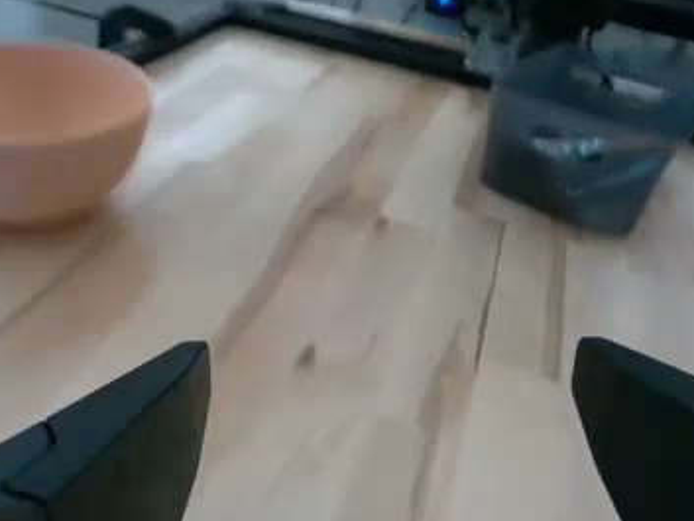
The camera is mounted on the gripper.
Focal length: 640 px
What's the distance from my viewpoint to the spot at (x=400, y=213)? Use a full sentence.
The scene depth at the spot at (x=400, y=213) is 0.455 m.
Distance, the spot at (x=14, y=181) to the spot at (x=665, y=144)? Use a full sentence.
A string stretched from the spot at (x=14, y=181) to the spot at (x=665, y=144) would measure 0.407 m.
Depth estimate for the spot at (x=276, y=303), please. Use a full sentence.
The distance from the camera to the spot at (x=276, y=303) is 0.354 m.
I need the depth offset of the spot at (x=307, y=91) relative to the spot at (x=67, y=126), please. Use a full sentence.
Measured from the camera, the spot at (x=307, y=91) sits behind the spot at (x=67, y=126) by 0.196 m.
